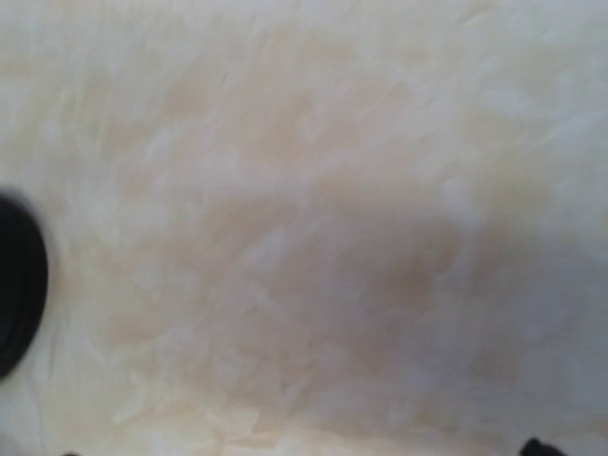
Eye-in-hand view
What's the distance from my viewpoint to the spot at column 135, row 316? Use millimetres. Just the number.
219
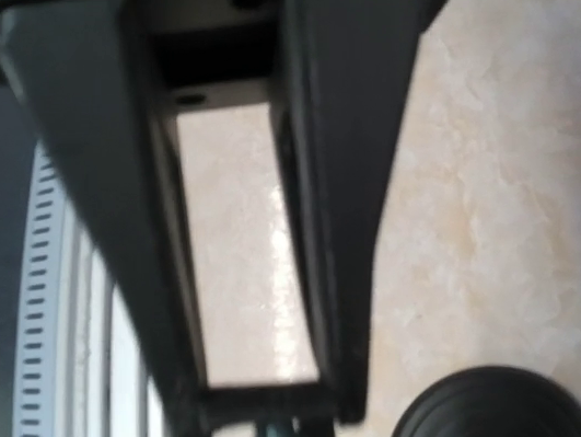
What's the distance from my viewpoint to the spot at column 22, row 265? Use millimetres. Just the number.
405
